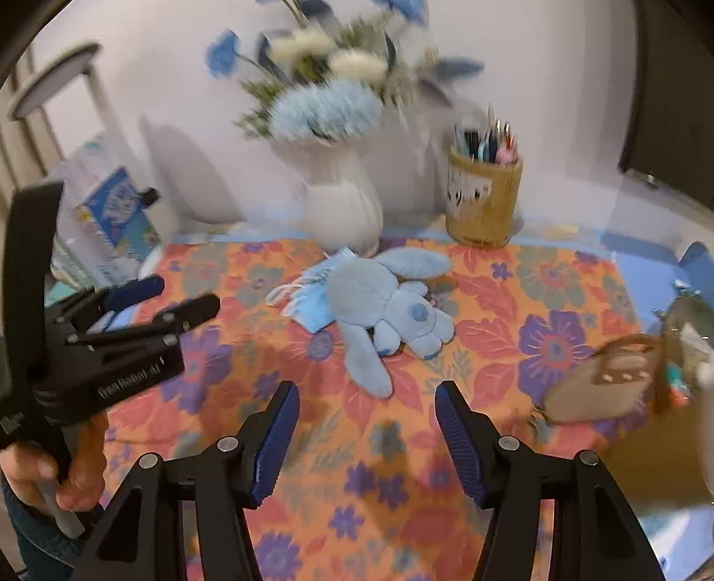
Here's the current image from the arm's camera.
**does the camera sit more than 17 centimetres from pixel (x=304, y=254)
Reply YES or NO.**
YES

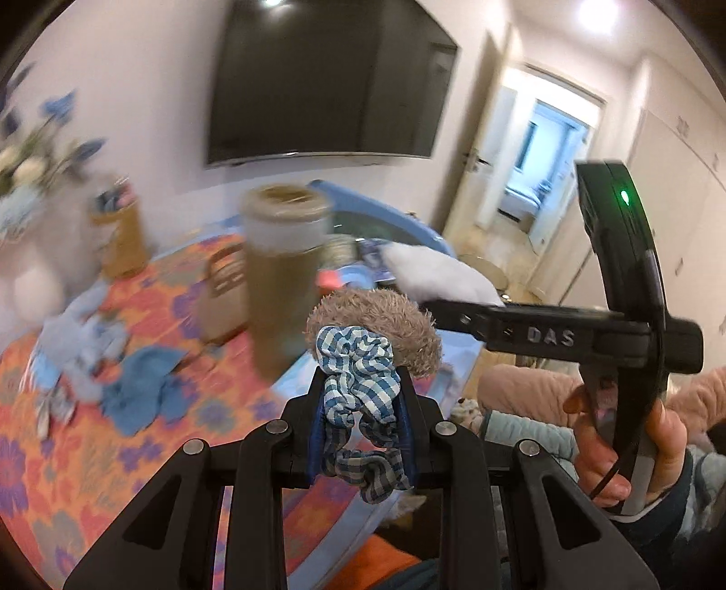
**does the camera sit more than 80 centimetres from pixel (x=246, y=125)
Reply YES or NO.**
NO

